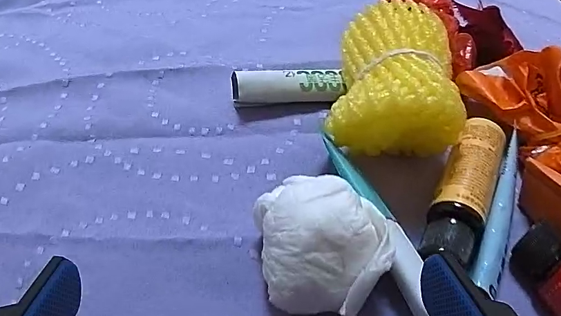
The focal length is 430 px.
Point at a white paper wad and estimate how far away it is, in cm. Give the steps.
Pixel: (317, 241)
Edge pixels: (261, 257), (391, 236)
Apparent span = √((391 − 261)² + (257 − 236)²) = 132 px
Physical span ≈ 3.9 cm
Distance = focal length × physical span / apparent span = 430 × 3.9 / 132 = 12.7 cm
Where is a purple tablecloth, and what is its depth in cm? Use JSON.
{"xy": [37, 128], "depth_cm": 18.8}
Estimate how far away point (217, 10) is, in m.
0.263
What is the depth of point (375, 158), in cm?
17.6
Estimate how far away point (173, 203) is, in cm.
16.1
